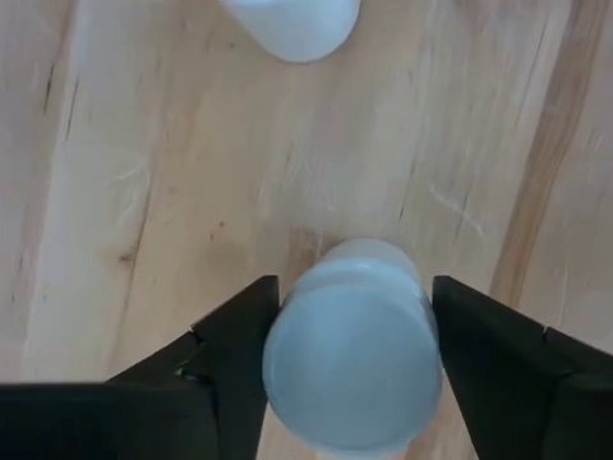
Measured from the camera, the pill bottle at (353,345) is 0.081 meters away.
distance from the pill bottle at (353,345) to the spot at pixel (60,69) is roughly 0.164 meters
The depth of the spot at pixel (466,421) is 0.087 meters.
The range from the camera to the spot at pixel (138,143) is 0.164 meters.
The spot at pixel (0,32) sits 0.174 meters from the camera.
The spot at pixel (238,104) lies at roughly 0.154 meters from the camera.
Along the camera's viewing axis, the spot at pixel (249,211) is 0.156 meters out.
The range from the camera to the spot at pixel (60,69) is 0.169 meters.
